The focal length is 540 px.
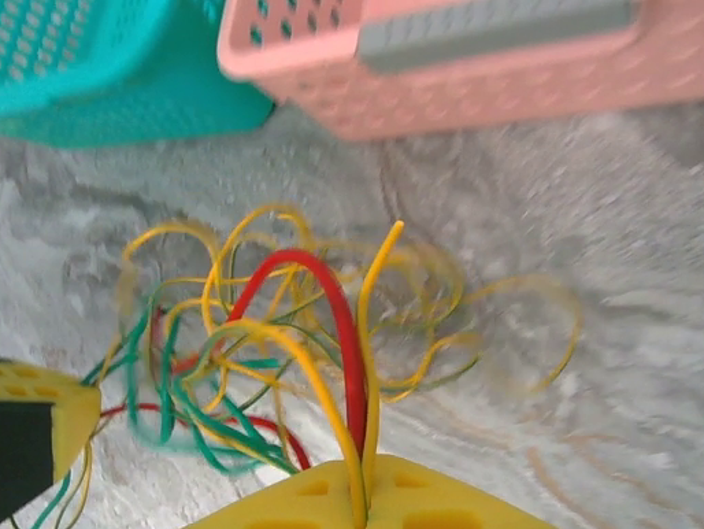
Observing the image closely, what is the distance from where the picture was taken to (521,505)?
0.19 metres

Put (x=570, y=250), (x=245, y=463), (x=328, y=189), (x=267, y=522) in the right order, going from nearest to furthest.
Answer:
(x=267, y=522), (x=570, y=250), (x=245, y=463), (x=328, y=189)

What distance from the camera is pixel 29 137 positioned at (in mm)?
339

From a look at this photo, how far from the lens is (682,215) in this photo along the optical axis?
0.19 meters

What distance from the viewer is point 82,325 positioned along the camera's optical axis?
1.098 feet

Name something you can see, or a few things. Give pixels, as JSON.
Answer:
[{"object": "cables", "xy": [258, 351]}]

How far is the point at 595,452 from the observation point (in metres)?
0.18

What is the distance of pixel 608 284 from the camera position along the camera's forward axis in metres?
0.19

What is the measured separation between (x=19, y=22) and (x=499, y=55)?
362 mm

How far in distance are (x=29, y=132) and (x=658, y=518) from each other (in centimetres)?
37.0

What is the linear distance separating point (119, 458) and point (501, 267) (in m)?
0.23

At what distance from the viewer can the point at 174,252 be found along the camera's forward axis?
1.025 ft

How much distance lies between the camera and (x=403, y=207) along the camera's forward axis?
0.804 feet

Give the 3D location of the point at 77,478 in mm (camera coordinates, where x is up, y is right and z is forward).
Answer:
(-122, -156, 297)

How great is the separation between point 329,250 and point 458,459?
11.2 centimetres

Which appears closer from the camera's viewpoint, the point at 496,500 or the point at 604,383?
the point at 496,500

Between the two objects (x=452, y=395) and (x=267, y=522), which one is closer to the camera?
(x=267, y=522)

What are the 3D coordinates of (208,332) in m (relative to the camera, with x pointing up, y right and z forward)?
(-0.035, -0.074, 0.277)
